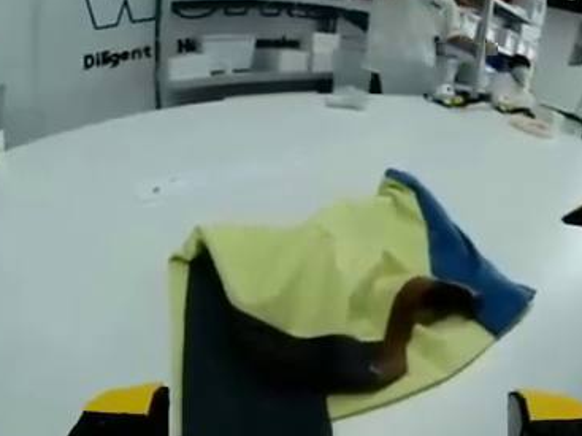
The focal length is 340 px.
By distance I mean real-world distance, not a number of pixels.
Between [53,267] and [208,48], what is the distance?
83.02 inches

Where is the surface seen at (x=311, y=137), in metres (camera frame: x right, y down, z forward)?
(0.039, -0.164, 0.669)

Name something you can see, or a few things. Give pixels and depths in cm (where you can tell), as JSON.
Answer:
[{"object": "counter", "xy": [34, 262]}, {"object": "crumpled garment", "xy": [325, 300], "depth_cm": 23.9}]

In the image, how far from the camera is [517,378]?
0.619ft

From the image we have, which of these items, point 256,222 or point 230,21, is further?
point 230,21

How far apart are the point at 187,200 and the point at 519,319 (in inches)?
15.59

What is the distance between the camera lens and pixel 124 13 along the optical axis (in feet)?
6.289

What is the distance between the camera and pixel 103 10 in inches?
71.71

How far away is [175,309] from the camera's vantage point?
0.256m

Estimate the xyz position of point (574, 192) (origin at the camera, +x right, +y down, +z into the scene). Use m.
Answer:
(0.598, -0.070, 0.530)

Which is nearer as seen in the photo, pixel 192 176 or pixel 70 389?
pixel 70 389

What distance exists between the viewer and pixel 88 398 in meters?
0.178

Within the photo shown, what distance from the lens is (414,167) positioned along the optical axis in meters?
0.549

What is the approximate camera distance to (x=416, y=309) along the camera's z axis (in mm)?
235

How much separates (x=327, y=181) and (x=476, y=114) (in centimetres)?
101.0

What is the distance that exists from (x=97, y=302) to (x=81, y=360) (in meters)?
0.064

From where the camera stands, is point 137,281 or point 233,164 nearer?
point 137,281

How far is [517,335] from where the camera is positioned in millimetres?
225
